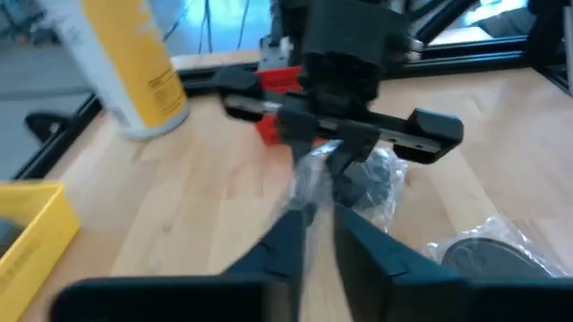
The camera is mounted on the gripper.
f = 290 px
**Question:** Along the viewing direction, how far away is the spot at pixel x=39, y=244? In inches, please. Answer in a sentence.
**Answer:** In camera coordinates, the spot at pixel x=39, y=244 has a depth of 10.5 in.

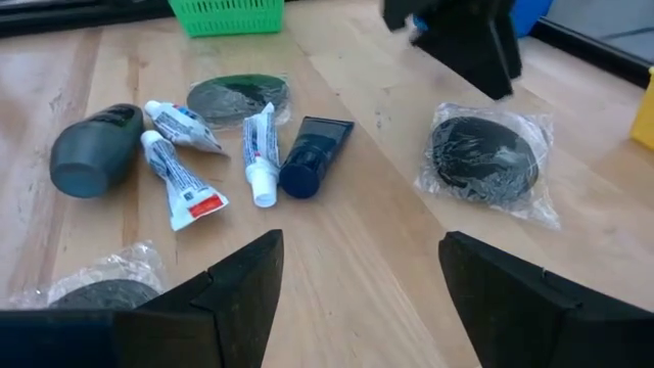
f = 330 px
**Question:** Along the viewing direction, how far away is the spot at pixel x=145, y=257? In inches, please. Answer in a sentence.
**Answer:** In camera coordinates, the spot at pixel x=145, y=257 has a depth of 7.8 in.

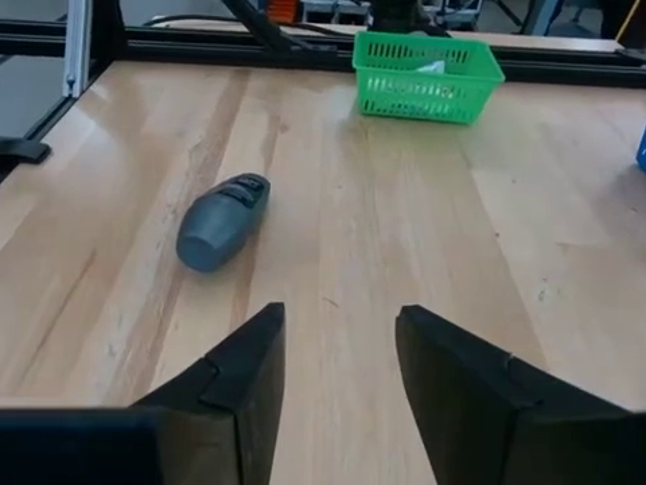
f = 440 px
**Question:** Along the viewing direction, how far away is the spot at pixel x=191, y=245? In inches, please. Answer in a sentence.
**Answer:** In camera coordinates, the spot at pixel x=191, y=245 has a depth of 10.6 in.

